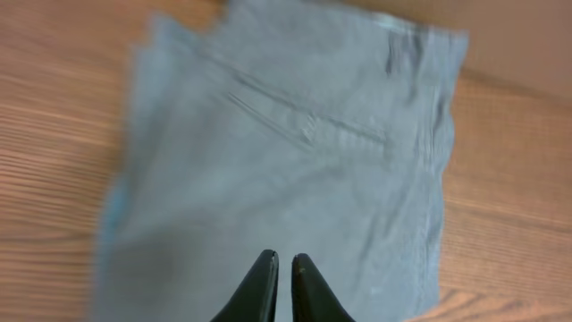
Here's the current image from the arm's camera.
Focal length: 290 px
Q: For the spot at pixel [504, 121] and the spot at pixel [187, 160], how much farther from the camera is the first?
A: 6.2 inches.
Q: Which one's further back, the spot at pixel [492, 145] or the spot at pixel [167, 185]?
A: The spot at pixel [492, 145].
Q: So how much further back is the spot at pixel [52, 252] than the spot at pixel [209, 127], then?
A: 1.3 inches.
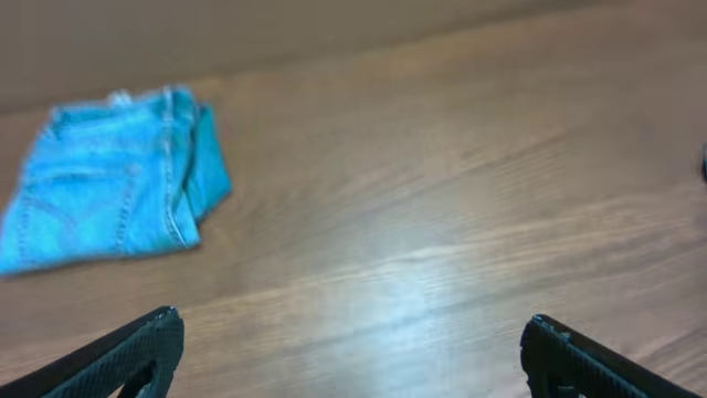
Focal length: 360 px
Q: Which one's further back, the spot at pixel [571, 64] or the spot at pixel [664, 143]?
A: The spot at pixel [571, 64].
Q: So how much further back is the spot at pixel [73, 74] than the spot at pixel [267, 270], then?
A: 4.0 inches.
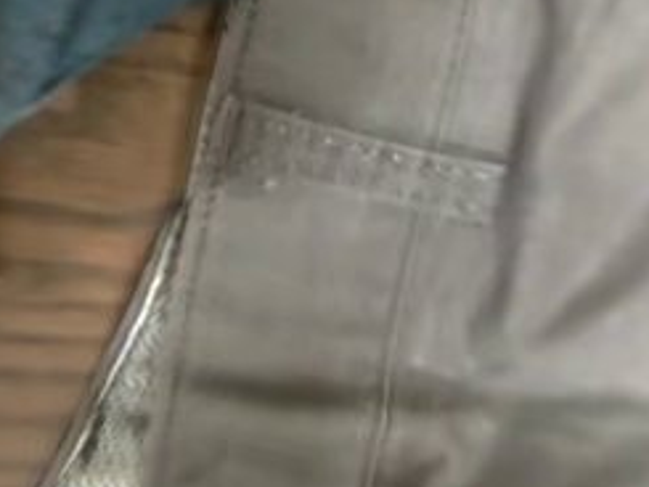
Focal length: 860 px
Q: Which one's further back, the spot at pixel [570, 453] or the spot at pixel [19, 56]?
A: The spot at pixel [570, 453].
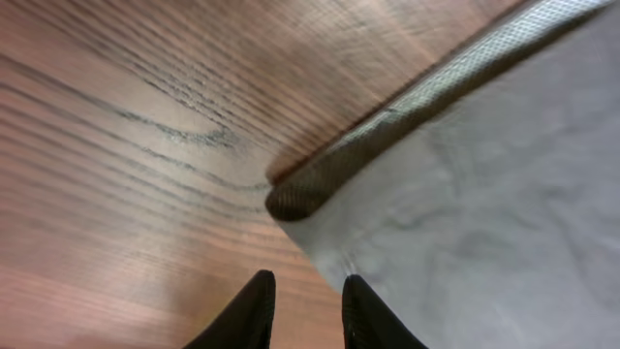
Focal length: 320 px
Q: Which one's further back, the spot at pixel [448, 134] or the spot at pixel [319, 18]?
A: The spot at pixel [448, 134].
